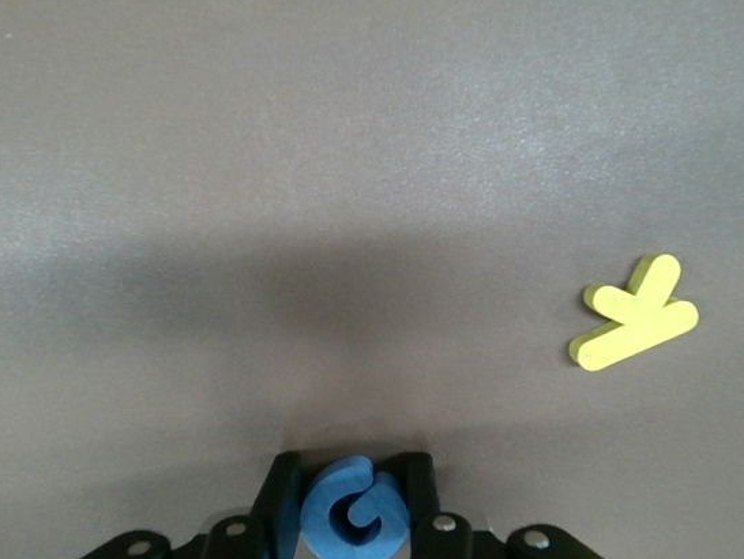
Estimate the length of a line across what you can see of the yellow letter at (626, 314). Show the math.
True size ~ 1.9 cm
Edge pixels: (614, 286), (642, 350)
Apparent size = sqrt((642 - 614)**2 + (350 - 286)**2) = 70 px
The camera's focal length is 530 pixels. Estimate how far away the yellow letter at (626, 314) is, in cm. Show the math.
Distance from the camera = focal length * true size / apparent size = 530 * 1.9 / 70 = 14.4 cm
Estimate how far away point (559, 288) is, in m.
0.145
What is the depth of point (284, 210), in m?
0.144
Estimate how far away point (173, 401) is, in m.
0.153
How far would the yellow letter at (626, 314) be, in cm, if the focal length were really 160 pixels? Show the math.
Distance from the camera = focal length * true size / apparent size = 160 * 1.9 / 70 = 4.3 cm
